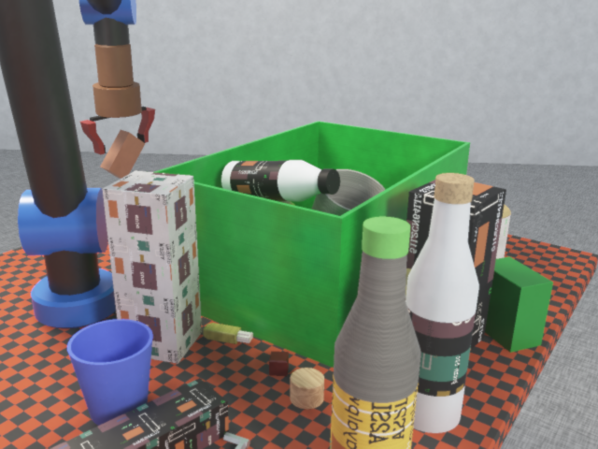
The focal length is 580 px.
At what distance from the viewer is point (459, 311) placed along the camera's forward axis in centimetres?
48.6

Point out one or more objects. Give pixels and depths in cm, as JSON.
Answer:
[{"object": "box", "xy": [518, 305], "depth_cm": 63.1}, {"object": "bottle", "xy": [377, 349], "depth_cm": 38.2}]

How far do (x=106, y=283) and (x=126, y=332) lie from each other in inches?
6.86

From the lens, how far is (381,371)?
382 millimetres

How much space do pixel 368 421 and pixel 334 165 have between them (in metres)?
0.635

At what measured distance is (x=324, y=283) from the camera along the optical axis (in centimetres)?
59.3

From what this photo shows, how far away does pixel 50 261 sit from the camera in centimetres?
67.4

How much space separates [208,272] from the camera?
2.244 ft

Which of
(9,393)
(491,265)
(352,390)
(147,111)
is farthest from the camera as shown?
(147,111)

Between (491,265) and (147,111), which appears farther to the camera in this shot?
(147,111)

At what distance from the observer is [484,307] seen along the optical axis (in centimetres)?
65.4

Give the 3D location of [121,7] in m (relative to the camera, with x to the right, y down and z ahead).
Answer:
(-0.298, -0.365, 0.976)

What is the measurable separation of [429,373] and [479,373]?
0.134 meters

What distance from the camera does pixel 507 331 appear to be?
651mm

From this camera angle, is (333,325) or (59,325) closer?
(333,325)

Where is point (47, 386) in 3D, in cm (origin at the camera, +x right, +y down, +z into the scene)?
(-25.3, 16.3, 58.2)

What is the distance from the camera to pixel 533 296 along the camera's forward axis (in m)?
0.634

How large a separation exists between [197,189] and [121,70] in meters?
0.486
